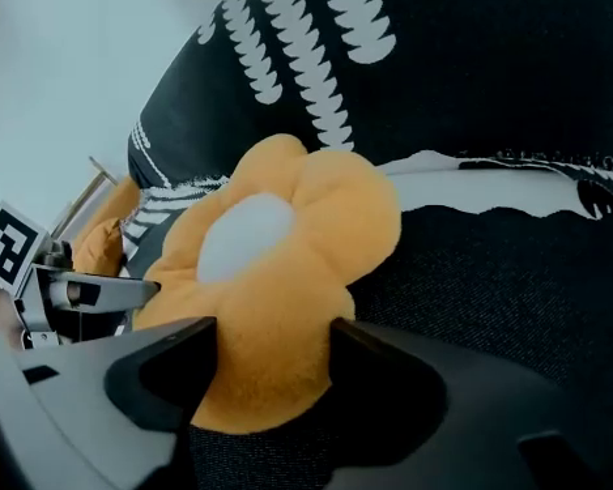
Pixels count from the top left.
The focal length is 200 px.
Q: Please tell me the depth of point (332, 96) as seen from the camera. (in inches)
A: Approx. 7.3 inches
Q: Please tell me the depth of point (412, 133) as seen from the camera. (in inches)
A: Approx. 6.9 inches
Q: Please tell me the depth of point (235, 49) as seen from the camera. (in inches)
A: Approx. 7.0 inches
